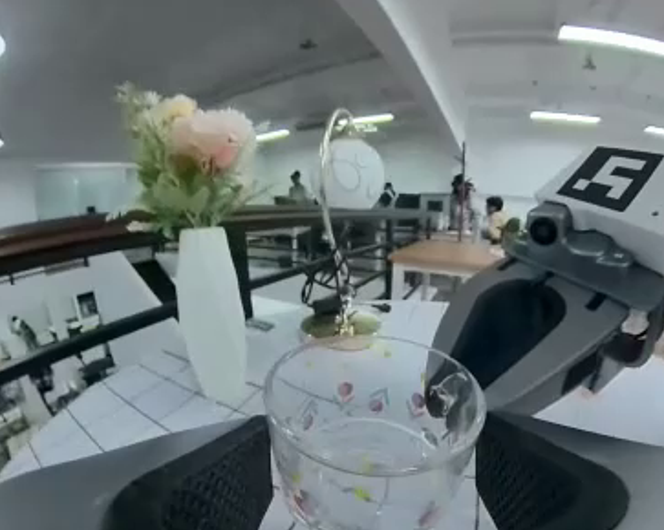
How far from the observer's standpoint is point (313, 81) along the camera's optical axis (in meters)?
4.314

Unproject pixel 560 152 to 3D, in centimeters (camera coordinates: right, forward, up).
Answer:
(436.8, 416.4, 231.2)

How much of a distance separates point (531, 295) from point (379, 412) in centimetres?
11.0

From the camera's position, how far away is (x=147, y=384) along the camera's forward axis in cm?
33.8

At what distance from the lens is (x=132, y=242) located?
52.4 cm

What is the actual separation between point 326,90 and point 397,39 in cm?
359.9

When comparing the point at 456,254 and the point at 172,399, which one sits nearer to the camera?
the point at 172,399

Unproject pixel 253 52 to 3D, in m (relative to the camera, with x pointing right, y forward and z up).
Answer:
(-1.196, 3.461, 3.043)

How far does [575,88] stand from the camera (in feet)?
9.958

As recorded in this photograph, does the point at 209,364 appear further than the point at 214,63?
No

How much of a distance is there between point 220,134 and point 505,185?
5.997 m

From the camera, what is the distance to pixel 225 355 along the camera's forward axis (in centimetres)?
30.1

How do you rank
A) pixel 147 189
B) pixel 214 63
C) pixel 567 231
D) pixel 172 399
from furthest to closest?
pixel 214 63 > pixel 172 399 > pixel 147 189 > pixel 567 231

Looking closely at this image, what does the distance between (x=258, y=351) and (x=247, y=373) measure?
65 millimetres

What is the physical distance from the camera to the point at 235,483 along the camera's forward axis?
0.062 meters

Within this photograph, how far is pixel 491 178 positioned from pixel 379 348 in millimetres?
6076

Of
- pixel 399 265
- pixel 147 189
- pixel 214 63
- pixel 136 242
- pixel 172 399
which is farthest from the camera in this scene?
pixel 214 63

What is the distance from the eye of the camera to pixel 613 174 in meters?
0.107

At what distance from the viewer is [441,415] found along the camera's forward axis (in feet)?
0.350

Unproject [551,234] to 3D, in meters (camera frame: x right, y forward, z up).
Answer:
(0.126, 0.131, 0.020)

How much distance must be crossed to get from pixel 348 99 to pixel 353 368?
581.7 centimetres

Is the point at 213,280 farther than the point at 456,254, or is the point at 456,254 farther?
the point at 456,254

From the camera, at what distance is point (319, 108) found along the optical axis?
5.448 m
